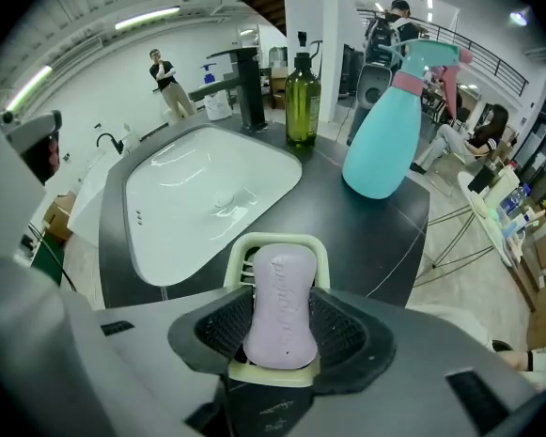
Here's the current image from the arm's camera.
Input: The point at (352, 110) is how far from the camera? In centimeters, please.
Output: Around 170.2 centimeters.
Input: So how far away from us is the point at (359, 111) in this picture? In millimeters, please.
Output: Around 1164 millimeters.
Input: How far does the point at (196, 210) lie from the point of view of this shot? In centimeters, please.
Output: Around 18.4 centimeters.
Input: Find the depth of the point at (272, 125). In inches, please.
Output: Close to 12.4 inches.
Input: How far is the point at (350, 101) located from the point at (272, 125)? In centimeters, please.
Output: 280.8 centimeters or so.
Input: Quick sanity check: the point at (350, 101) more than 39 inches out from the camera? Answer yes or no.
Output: yes
